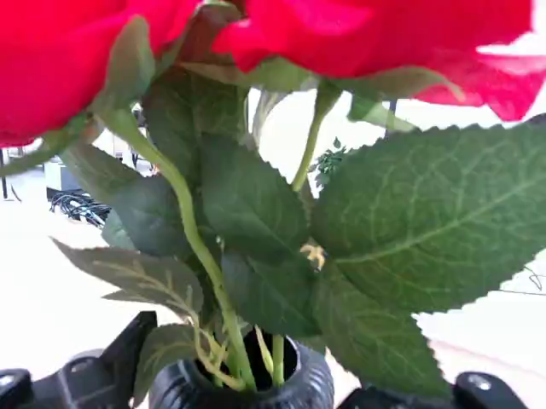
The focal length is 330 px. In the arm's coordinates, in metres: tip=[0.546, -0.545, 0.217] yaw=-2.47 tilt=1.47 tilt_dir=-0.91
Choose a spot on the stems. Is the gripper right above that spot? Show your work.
Stems: at (220, 290)
Spot straight below the gripper: (252, 366)
Offset right in the picture ≈ -0.015 m
Offset up in the picture ≈ -0.019 m (measured in the arm's xy plane; from this camera angle, the point appears above the landing spot)
Picture right, in the arm's axes = (cos(yaw), sin(yaw)) = (cos(-2.47), sin(-2.47)) = (-0.783, -0.622)
Picture up, in the arm's axes = (-sin(yaw), cos(yaw)) = (0.622, -0.783)
Move = offset right × picture right + offset up × picture up = -0.015 × (-0.783, -0.622) + (-0.019) × (0.622, -0.783) = (0.000, 0.024) m
New position = tip + move = (0.546, -0.545) + (0.000, 0.024) = (0.546, -0.521) m
Distance to move = √(0.000² + 0.024²) = 0.024 m
Lined up (within 0.02 m)? 0.024 ≥ 0.02, so no
